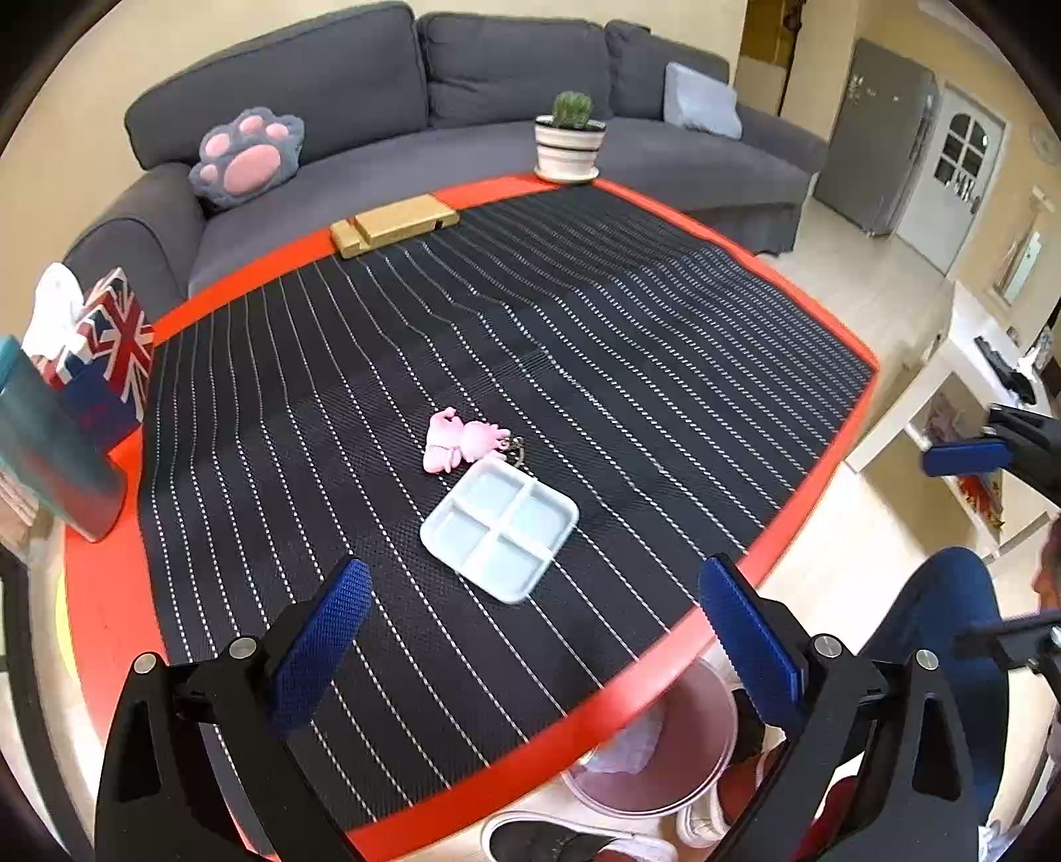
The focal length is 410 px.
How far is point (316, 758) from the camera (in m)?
0.122
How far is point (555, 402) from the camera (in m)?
0.242
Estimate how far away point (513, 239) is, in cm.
36.0
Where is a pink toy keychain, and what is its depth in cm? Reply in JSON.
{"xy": [451, 438], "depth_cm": 20.9}
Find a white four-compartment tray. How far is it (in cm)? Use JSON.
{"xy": [499, 528], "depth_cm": 17.9}
